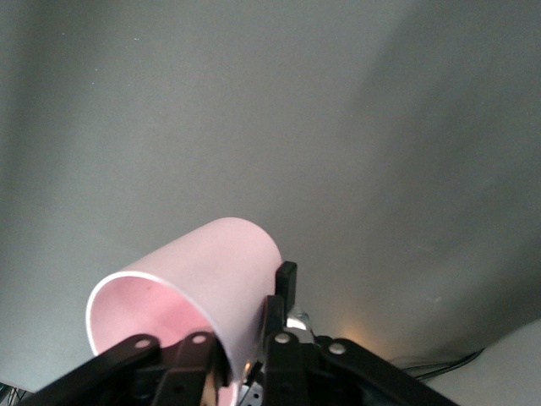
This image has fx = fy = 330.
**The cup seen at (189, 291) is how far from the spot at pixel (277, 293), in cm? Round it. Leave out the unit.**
6

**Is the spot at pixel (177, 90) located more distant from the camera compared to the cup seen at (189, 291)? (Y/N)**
Y

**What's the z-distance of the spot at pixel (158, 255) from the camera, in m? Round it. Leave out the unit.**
0.14

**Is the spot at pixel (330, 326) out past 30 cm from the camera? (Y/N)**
Y

